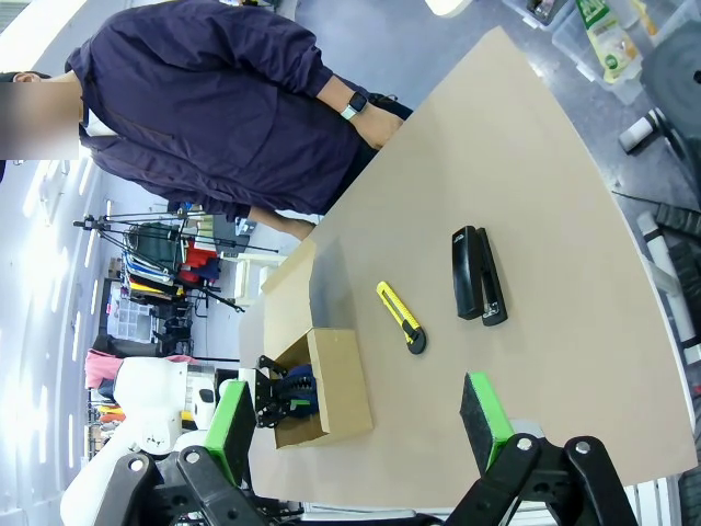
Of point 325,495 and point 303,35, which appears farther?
point 325,495

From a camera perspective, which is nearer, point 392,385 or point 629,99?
point 392,385

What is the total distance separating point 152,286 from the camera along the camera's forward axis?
5012 millimetres

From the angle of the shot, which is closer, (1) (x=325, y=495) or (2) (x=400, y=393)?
(2) (x=400, y=393)

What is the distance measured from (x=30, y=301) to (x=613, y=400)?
5227 millimetres

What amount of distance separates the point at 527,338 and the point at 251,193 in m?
0.675

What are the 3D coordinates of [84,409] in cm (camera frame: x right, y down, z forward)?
(-448.7, 233.3, 534.6)

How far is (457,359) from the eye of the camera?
491 millimetres

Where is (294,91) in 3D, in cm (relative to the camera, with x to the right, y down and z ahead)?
(-11.3, -35.3, 72.4)

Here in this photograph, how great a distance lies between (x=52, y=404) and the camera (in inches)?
168.08

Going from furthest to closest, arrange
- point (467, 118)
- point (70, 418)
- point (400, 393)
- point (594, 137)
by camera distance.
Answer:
point (70, 418) → point (594, 137) → point (400, 393) → point (467, 118)

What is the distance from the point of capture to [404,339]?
23.05 inches

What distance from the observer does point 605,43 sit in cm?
87.1

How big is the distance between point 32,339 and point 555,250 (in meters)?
5.300

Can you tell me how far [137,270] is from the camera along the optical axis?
4.616 metres

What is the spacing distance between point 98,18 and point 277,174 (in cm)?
512.8

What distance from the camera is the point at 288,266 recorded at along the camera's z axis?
2.710ft

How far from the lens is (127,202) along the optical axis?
18.777 ft

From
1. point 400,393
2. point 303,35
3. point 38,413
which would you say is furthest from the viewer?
point 38,413

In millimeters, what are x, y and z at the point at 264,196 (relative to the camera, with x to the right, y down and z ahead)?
(-202, -172, 900)

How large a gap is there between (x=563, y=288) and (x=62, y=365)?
21.021 feet

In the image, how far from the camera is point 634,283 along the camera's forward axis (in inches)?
11.99

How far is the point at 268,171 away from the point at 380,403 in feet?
1.682
